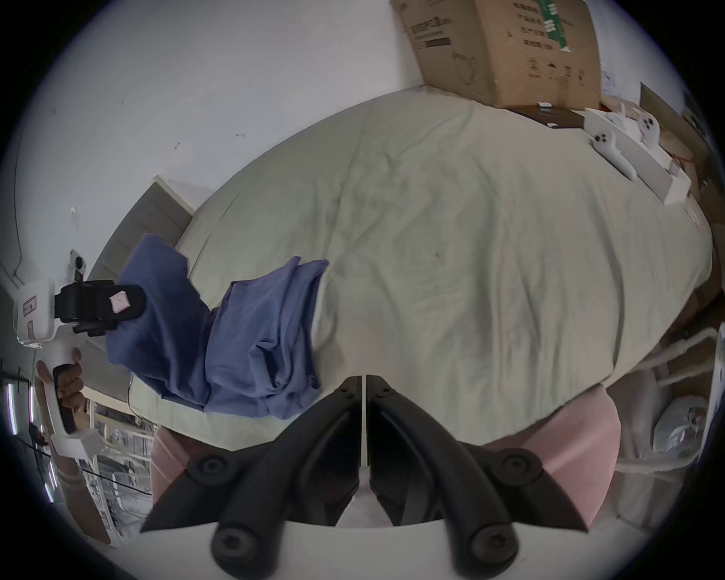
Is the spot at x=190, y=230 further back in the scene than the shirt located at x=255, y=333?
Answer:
yes
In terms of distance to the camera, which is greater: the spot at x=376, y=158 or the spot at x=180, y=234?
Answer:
the spot at x=180, y=234
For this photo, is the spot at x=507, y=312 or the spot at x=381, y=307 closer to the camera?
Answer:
the spot at x=507, y=312
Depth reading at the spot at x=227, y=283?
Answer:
about 0.351 metres
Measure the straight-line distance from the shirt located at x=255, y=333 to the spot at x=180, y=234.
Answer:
about 1.210 metres
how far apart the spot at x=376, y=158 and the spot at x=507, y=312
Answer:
about 0.354 metres
